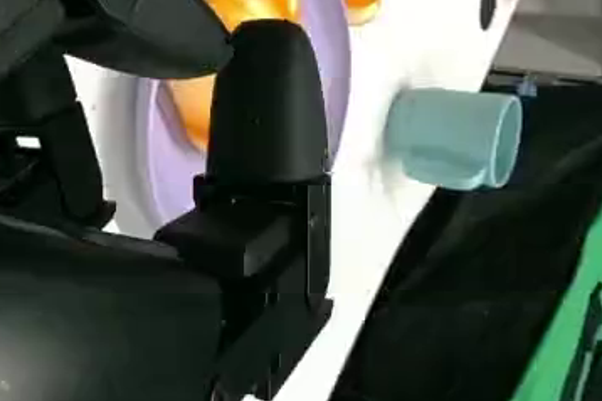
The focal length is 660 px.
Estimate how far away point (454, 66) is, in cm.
67.8
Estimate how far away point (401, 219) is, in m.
0.62
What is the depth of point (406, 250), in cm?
103.3
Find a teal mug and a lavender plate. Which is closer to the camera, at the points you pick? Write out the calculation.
Teal mug: at (453, 139), depth ≈ 52.8 cm
Lavender plate: at (168, 160), depth ≈ 34.2 cm
Comparison: 34.2 < 52.8
Answer: lavender plate
